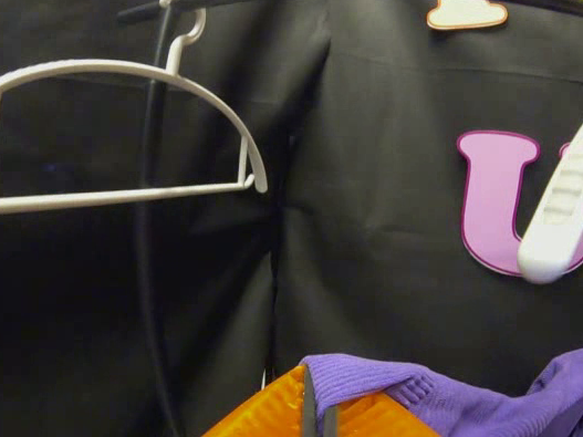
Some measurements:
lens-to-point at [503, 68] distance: 19.9 in.
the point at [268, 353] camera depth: 29.1 in.
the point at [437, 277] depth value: 23.1 in.
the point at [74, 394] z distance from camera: 14.8 in.
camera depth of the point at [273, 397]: 4.3 in.
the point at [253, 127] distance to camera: 22.5 in.
